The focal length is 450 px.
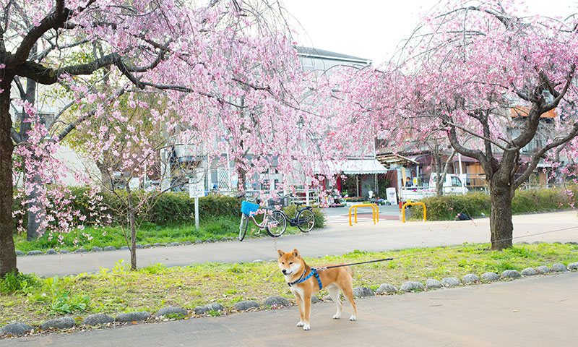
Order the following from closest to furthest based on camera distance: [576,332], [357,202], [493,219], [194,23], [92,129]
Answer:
[576,332], [194,23], [493,219], [92,129], [357,202]

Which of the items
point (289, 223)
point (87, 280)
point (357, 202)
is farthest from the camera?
point (357, 202)

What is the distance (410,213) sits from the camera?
20562 millimetres

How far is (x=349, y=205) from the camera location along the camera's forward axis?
30672mm

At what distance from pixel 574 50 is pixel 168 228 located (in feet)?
38.2

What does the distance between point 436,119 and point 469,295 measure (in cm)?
420

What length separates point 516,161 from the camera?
930 centimetres

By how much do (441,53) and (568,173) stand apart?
7788 mm

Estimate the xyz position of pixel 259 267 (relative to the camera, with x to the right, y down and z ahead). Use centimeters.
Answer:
(-54, 171, 821)

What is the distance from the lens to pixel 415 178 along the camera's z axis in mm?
35125

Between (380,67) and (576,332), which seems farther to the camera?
(380,67)

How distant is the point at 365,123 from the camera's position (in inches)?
396

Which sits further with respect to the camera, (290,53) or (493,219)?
(493,219)

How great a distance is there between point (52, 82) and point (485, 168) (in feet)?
27.1

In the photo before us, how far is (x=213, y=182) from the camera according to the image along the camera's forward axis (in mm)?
25703

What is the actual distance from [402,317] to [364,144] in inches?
235

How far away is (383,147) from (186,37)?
25.2 ft

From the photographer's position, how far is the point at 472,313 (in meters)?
5.18

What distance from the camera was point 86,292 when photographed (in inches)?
235

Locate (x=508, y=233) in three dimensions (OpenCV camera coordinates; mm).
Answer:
(4525, 1230, 9344)

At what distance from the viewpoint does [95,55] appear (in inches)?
274

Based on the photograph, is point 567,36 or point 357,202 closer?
point 567,36

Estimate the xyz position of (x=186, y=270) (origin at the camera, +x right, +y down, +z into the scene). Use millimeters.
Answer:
(-1826, 1711, 8031)
